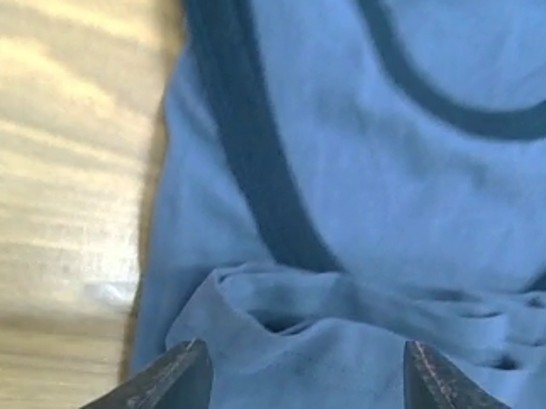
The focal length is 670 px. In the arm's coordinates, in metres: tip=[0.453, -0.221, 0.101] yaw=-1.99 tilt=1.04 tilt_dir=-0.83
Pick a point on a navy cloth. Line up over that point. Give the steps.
Navy cloth: pixel (434, 85)
Going straight down, the gripper lands at: (173, 338)
Offset right in the image: about 0.111 m
Offset up in the image: about 0.101 m
Image right, in the arm's axes = (cos(yaw), sin(yaw)) = (cos(-1.99), sin(-1.99)) = (-0.407, -0.913)
Image up, in the arm's axes = (-sin(yaw), cos(yaw)) = (0.913, -0.407)
Move = offset right * image right + offset up * image up = 0.111 * (-0.407, -0.913) + 0.101 * (0.913, -0.407) = (0.047, -0.142) m
Target = tip + move = (0.453, -0.221) + (0.047, -0.142) = (0.500, -0.363) m
Distance to move = sqrt(0.047^2 + (-0.142)^2) = 0.150 m
Lined up to begin with (within 0.02 m)? 0.150 >= 0.02, so no
